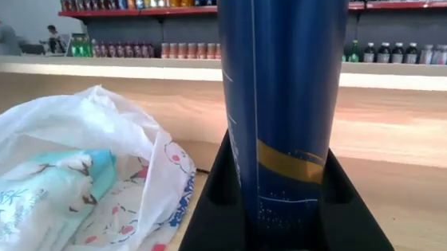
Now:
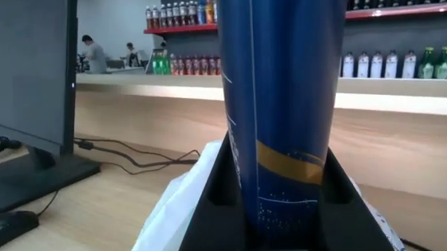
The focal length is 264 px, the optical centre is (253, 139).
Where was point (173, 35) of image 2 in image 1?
[93, 19]
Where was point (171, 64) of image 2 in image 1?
[93, 50]
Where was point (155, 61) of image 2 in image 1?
[74, 47]
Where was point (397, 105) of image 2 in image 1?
[190, 73]
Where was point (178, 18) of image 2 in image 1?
[97, 1]
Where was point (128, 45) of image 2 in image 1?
[50, 27]
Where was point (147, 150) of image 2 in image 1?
hidden
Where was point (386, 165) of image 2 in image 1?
[216, 122]
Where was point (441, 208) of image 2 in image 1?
hidden
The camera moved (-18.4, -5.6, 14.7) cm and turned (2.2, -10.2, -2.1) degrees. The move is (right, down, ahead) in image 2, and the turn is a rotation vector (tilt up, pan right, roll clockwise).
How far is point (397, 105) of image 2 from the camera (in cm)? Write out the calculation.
In image 1: (190, 73)
Lens distortion: small
Without the rotation = (190, 73) rotated by (-2.2, 10.2, 2.1) degrees = (241, 84)
Shift in x = 241 - 397 = -156 px
Pixels from centre = 241 - 253 = -12 px
Depth = (focal length * move right - pixels from centre * move ahead) / shift = (264 * (-18.4) - (-12) * 14.7) / (-156) = (-4857.6 - (-176.4)) / (-156) = -4681.2 / (-156) = 30.0 cm
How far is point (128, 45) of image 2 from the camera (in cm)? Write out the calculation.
In image 1: (50, 27)
Lens distortion: small
Without the rotation = (50, 27) rotated by (-2.2, 10.2, 2.1) degrees = (122, 44)
Shift in x = 122 - 128 = -6 px, too small to triangulate
Depth ≈ 328.6 cm
